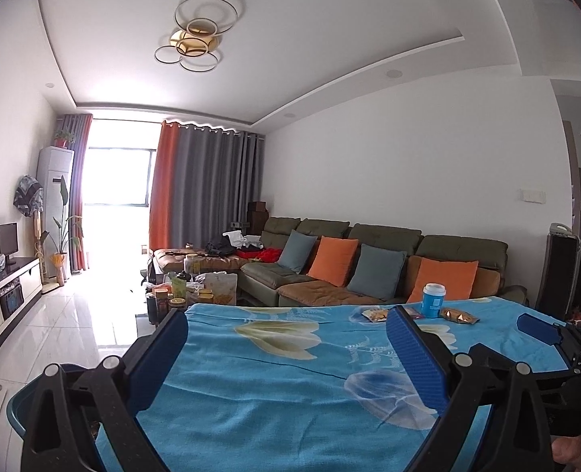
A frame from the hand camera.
How far away does the surface at (160, 229) sit from the point where this was shot? I need it in centimeters. Number only. -> 330
Estimate the camera's range to the surface at (400, 363). I need it in centimeters. Number only. -> 31
How long would a straight line from the surface at (160, 229) to the surface at (437, 260) be? I need it in centimeters. Number only. -> 347
how far away is the surface at (100, 351) from the surface at (400, 363)
I need it in centimeters. Number only. -> 177
Please determine whether the surface at (238, 245) is closer to the camera than the surface at (458, 259). True or false? -> False
